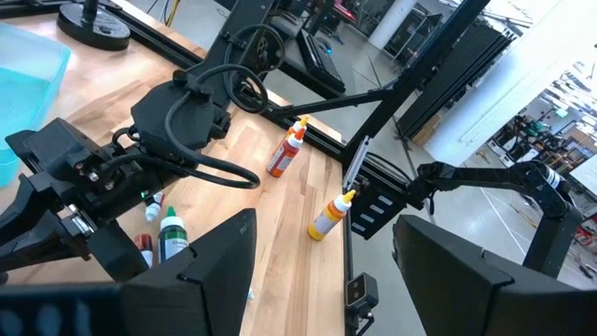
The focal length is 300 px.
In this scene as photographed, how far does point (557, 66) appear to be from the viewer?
3.20 metres

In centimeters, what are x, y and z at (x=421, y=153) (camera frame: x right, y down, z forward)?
(157.9, -24.3, 396.3)

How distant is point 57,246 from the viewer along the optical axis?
0.25 meters

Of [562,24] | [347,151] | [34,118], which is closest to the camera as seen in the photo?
[34,118]

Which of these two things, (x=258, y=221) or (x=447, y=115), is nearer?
(x=258, y=221)

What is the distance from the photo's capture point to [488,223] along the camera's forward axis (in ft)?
10.69

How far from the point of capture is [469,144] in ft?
12.24

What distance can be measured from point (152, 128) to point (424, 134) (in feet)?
13.64

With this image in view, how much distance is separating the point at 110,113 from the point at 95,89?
6.2 cm

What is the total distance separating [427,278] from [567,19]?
170.12 inches

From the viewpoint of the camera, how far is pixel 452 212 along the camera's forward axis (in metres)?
2.94

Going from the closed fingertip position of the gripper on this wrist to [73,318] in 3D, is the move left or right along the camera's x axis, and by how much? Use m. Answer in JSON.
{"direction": "left", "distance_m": 0.037}

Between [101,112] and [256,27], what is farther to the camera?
[101,112]

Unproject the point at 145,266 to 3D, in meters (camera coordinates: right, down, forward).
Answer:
(-0.135, 0.082, 0.260)

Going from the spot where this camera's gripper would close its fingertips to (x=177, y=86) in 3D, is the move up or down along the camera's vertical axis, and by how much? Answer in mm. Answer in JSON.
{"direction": "up", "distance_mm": 94}

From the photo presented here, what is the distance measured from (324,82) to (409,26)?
14.121ft

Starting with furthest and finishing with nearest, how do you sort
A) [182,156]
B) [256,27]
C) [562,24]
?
[562,24]
[256,27]
[182,156]

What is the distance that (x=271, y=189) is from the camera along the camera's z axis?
58.3cm

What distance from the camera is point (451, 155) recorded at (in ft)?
12.61

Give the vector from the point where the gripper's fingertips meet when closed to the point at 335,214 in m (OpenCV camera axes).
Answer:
(0.048, 0.053, 0.407)

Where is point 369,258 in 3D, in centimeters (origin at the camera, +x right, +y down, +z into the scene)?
(44.5, 55.6, 195.0)

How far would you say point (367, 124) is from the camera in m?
0.75

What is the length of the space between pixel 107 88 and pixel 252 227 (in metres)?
0.57

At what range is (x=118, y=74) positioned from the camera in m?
0.57

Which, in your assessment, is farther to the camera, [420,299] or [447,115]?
[447,115]

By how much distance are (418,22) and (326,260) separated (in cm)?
493.5

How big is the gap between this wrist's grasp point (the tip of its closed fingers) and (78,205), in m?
0.23
